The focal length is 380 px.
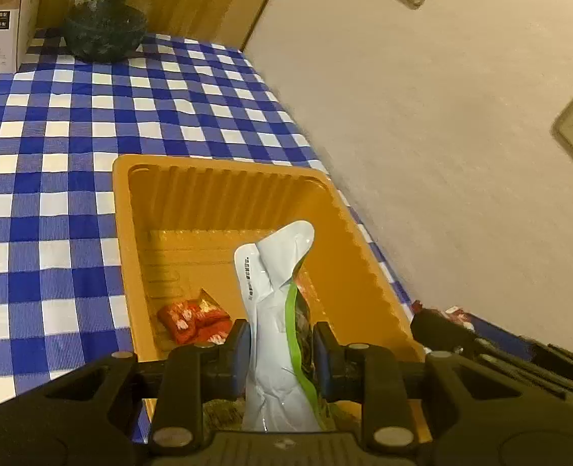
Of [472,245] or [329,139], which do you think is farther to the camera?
[329,139]

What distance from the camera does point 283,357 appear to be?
12.8 cm

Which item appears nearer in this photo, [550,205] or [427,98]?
[550,205]

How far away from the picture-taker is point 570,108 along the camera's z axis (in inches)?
9.97

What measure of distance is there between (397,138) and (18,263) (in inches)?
16.12

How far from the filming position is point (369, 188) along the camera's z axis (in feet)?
1.521

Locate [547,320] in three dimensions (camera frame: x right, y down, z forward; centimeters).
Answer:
(24.7, 8.2, 28.8)

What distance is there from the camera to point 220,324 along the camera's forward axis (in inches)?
10.87

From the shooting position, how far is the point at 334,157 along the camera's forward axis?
508mm

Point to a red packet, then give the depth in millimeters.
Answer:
(193, 322), 266 millimeters

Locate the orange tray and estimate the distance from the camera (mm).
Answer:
[359, 246], 334 mm

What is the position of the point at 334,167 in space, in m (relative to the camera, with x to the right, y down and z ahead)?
(0.066, -0.090, 0.509)

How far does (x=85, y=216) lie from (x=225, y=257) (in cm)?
13.4

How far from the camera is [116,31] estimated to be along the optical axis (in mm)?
419

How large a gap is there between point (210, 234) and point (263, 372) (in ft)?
0.778

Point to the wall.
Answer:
[470, 120]

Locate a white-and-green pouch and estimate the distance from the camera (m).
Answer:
(276, 302), 0.144 m

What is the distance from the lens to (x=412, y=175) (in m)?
0.410

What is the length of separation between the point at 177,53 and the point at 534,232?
569mm

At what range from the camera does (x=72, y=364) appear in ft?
0.719

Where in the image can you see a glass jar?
(112, 4)

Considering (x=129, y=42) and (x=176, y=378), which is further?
(x=129, y=42)
